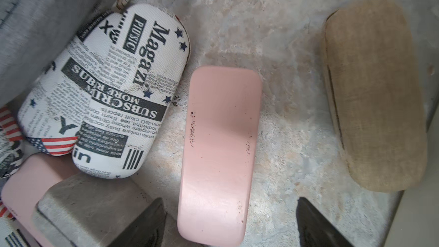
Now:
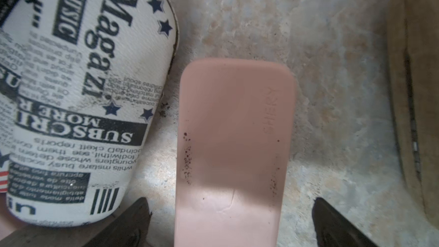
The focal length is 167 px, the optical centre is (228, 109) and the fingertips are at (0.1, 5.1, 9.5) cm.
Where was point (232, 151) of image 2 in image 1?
[221, 122]
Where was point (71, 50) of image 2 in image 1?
[131, 56]
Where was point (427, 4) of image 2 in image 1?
[333, 39]
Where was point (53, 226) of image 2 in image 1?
[96, 175]
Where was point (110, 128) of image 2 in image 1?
[144, 106]
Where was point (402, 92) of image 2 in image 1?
[330, 91]
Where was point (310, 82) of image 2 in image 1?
[276, 85]
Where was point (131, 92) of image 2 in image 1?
[160, 84]
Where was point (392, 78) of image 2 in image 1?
[325, 83]
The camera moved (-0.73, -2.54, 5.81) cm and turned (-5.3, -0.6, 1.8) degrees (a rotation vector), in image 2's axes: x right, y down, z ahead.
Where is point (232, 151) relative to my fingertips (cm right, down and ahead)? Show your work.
Same point in image 1: (221, 122)
Lens distortion: small
With the camera's turn undone = (221, 122) rotated by (5.3, 0.6, -1.8) degrees = (223, 107)
Parallax in y = 107 - 151 = -44 px
Pixels from centre = 107 - 109 = -2 px
Depth = (focal length * move down - pixels from centre * move ahead) / parallax = (167 * (-2.54) - (-2) * 5.81) / (-44) = (-424.18 - (-11.62)) / (-44) = -412.56 / (-44) = 9.4 cm
Right of the camera: about 0.3 cm
Down from the camera: about 2.2 cm
Offset = (right, down, depth) - fingertips = (0.3, 2.2, 9.4) - (0.1, 5.1, 9.5) = (0.2, -2.9, -0.1) cm
Would closing now pinch that exact spot? no
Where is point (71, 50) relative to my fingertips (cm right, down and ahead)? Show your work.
Same point in image 1: (131, 56)
Lens distortion: small
With the camera's turn undone = (131, 56) rotated by (5.3, 0.6, -1.8) degrees = (128, 42)
Parallax in x = 128 - 71 = 57 px
Pixels from centre = 128 - 228 = -100 px
Depth = (focal length * move right - pixels from centre * move ahead) / parallax = (167 * (-0.73) - (-100) * 5.81) / 57 = (-121.91 - (-581)) / 57 = 459.09 / 57 = 8.1 cm
Right of the camera: about -7.5 cm
Down from the camera: about -2.7 cm
Offset = (right, down, depth) - fingertips = (-7.5, -2.7, 8.1) - (0.1, 5.1, 9.5) = (-7.6, -7.8, -1.4) cm
Would closing now pinch that exact spot? no
